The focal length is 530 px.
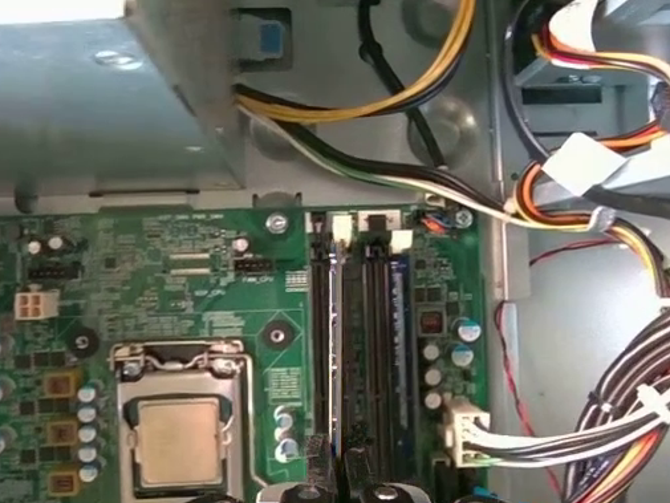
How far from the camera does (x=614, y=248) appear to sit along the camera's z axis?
0.23 metres

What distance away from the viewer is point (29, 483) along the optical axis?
0.634 ft

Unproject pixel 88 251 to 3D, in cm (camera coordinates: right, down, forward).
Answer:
(-9.5, 0.0, 19.8)

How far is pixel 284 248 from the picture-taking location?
8.03 inches

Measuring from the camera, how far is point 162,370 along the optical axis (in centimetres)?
19.5

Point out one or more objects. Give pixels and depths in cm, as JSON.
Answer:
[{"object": "green motherboard", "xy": [201, 297], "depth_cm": 20.1}]

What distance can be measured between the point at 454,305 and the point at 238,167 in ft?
0.32

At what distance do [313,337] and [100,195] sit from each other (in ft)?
0.33

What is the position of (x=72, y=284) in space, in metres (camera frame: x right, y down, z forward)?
(-0.101, 0.013, 0.197)

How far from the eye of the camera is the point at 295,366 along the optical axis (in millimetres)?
203

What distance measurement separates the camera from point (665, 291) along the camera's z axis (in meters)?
0.17

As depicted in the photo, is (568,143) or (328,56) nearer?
(568,143)

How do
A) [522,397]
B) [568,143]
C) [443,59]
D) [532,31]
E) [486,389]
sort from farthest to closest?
[522,397] > [486,389] > [532,31] > [443,59] > [568,143]

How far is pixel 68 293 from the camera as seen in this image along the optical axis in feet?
0.65

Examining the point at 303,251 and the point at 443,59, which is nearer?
the point at 443,59

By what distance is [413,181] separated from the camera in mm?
204

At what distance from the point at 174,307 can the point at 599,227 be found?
15.6 cm

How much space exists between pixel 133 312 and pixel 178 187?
5.1 centimetres
